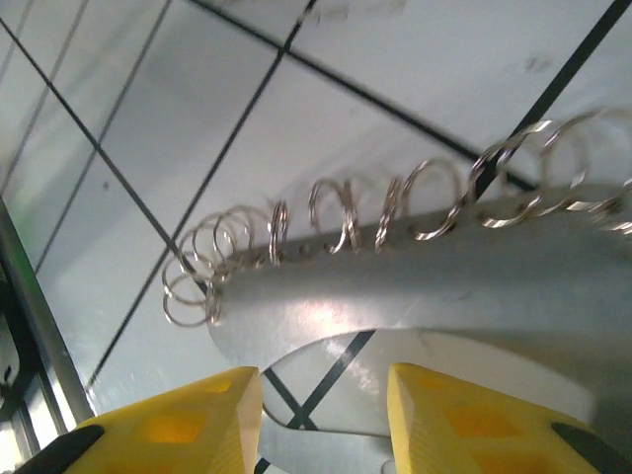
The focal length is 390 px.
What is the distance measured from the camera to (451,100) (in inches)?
4.68

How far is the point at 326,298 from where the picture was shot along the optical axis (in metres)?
0.133

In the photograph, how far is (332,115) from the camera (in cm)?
14.2

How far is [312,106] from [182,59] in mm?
93

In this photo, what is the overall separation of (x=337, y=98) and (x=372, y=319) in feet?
0.262

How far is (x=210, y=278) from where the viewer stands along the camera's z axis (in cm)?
16.5

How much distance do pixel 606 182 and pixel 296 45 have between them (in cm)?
11.9

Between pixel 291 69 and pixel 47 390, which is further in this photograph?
pixel 47 390

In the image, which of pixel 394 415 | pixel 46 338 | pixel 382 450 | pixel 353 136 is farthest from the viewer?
pixel 46 338

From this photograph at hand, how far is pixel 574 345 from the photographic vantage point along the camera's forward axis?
0.094m

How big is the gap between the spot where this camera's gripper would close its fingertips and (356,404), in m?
0.036

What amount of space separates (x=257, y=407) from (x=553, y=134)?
10.2 cm

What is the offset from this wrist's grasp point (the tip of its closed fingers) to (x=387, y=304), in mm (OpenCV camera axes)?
(20, -15, 28)

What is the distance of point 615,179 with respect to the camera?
0.094m

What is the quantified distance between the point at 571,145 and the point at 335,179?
2.77 inches

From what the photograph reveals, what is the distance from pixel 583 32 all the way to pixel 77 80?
11.21 inches

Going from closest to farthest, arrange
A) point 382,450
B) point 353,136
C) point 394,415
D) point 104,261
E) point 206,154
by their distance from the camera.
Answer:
point 394,415
point 382,450
point 353,136
point 206,154
point 104,261

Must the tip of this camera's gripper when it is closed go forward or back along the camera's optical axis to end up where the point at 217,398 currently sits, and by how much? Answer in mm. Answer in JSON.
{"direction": "back", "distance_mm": 20}

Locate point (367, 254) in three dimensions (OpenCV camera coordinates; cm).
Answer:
(1.7, 0.4, 12.7)

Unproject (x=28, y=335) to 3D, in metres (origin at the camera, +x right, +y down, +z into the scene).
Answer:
(-0.184, 0.060, 0.247)

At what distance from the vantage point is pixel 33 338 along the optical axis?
0.245 metres

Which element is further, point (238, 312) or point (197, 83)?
point (197, 83)

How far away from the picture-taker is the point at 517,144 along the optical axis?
107 millimetres

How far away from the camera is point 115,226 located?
21.1cm

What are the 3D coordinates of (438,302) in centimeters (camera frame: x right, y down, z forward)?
(3.6, 1.8, 11.3)

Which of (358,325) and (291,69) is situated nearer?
(358,325)

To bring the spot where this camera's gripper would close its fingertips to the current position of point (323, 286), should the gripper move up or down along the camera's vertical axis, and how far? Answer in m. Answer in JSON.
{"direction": "up", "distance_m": 0.019}
